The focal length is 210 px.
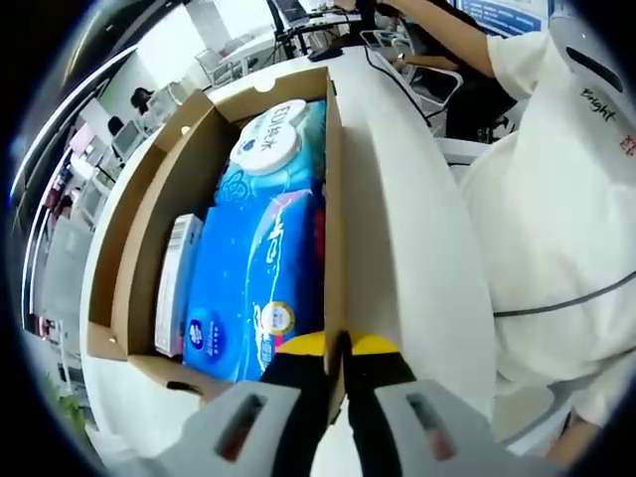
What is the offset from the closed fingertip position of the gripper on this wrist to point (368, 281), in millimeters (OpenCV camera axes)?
(31, -18, 42)

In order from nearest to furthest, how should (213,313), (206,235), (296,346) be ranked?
(296,346) < (213,313) < (206,235)

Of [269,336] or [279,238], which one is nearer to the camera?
[269,336]

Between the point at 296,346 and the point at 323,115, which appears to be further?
the point at 323,115

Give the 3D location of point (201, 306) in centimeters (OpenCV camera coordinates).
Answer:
(-9.0, 4.4, 11.7)

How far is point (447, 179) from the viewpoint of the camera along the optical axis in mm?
189

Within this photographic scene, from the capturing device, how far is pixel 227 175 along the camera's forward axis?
176mm

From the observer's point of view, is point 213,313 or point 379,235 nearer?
point 213,313

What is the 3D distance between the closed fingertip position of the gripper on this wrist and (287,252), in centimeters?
5.0

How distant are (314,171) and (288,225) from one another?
53mm

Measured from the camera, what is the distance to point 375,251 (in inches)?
6.90

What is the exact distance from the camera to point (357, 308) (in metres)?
0.159

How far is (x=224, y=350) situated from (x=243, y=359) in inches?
0.62

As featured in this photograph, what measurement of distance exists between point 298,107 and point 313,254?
6.13 inches

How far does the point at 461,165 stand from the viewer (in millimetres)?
301

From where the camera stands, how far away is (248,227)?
135 mm

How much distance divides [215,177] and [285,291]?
0.593ft

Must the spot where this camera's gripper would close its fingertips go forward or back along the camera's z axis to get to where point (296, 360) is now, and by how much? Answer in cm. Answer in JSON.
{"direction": "back", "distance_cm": 4.6}

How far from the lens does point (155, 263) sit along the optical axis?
12.8cm

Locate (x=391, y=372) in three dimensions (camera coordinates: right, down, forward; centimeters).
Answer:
(2.2, 5.0, 6.7)

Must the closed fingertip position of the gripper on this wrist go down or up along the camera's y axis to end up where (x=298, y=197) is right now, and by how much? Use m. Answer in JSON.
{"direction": "up", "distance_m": 0.081}

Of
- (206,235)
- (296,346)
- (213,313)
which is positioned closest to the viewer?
(296,346)

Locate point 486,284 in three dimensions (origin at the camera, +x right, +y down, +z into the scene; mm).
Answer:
(130, 37, 141)

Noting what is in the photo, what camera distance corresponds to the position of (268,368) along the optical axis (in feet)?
0.234

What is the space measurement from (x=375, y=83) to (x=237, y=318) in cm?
40.6

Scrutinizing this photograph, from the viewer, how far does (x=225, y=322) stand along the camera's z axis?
0.110 m

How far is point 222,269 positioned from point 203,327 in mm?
42
